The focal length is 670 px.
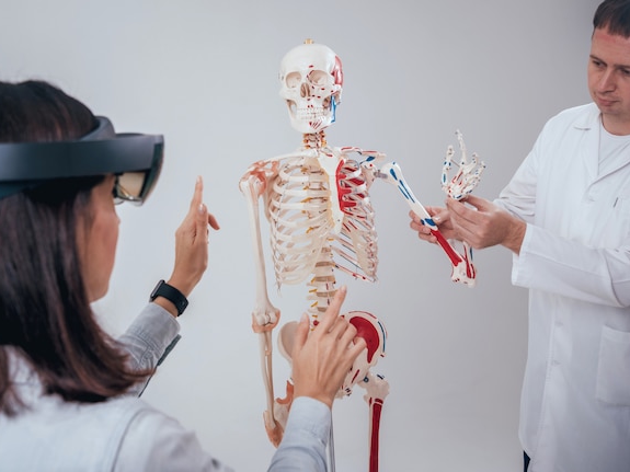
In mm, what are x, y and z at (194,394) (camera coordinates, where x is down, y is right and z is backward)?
(623, -473, -2627)

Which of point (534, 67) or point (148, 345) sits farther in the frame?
point (534, 67)

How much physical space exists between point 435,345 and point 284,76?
1.48 meters

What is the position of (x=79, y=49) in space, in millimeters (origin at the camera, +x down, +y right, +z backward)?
(-667, -843, -2394)

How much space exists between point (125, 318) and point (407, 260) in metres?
1.12

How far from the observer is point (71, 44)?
2.38 m

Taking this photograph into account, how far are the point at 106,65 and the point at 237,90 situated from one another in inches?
18.7

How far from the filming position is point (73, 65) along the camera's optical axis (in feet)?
7.86

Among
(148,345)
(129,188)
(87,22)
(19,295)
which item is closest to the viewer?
(19,295)

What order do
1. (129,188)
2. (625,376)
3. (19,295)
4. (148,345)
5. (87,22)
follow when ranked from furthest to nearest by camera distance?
(87,22) → (625,376) → (148,345) → (129,188) → (19,295)

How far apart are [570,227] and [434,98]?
103cm

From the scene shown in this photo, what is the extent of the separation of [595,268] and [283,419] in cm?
87

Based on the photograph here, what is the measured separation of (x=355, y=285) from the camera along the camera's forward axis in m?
2.66

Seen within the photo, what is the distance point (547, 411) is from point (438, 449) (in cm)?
90

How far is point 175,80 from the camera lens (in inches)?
97.0

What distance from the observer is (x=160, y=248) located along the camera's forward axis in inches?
101

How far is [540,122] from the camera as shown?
2718 millimetres

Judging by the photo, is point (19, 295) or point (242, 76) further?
point (242, 76)

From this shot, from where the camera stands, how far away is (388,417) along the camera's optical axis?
2674mm

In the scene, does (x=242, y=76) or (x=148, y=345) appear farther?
(x=242, y=76)

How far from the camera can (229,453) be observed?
8.33 ft

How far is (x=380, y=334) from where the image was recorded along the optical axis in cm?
174

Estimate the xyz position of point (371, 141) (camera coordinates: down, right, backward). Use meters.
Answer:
(-0.37, 0.22, -2.61)
